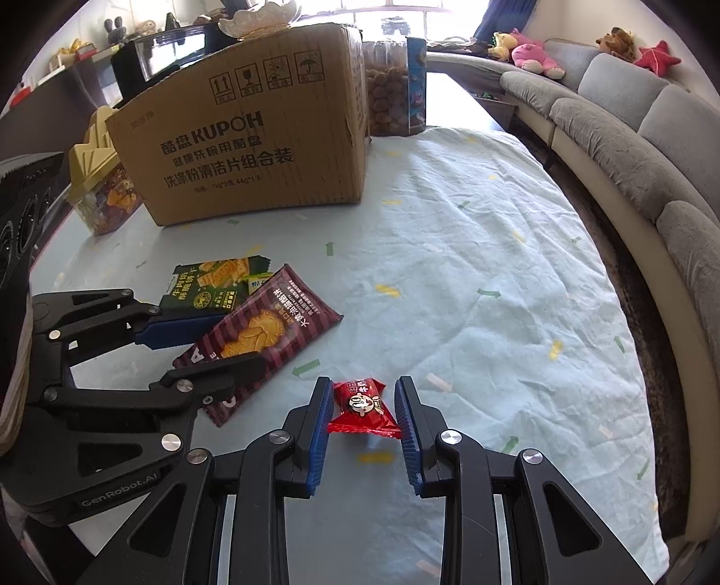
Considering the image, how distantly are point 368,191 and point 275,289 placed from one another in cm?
13.4

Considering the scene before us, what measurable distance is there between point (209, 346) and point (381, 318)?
0.10 meters

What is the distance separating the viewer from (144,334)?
11.0cm

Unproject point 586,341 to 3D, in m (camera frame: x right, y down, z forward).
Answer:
(0.141, 0.020, 0.134)

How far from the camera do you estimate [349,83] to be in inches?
5.37

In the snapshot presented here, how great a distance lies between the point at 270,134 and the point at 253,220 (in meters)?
0.08

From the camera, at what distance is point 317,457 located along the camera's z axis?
0.08m

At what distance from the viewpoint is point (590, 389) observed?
117mm

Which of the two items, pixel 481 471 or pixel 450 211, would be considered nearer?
pixel 481 471

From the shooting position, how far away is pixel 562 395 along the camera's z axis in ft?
0.39

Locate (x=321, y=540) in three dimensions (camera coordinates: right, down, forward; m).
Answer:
(-0.020, 0.105, 0.093)

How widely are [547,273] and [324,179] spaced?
18.2 centimetres

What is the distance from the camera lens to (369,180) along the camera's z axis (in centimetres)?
24.3

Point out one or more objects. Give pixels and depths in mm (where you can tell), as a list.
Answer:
- yellow-lidded snack container (101, 189)
- small red wrapped candy (363, 406): 108 mm
- brown cardboard box (253, 144): 170 mm

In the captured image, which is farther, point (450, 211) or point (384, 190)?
point (384, 190)

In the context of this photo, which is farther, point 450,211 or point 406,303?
point 450,211

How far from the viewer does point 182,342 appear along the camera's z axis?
13.7cm

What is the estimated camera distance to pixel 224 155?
0.17 m
